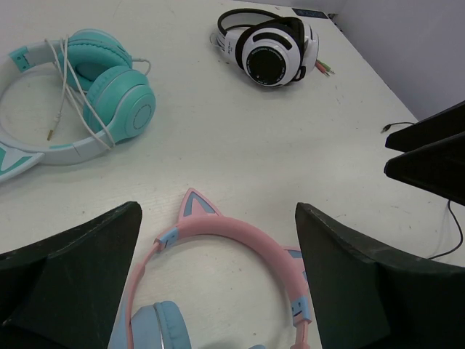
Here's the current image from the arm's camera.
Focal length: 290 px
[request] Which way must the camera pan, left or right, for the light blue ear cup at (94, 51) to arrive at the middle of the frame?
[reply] Left
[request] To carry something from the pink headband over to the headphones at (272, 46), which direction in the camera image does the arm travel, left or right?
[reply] Right
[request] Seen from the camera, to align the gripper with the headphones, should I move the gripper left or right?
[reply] Right
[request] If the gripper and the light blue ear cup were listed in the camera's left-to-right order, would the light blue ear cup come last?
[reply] No
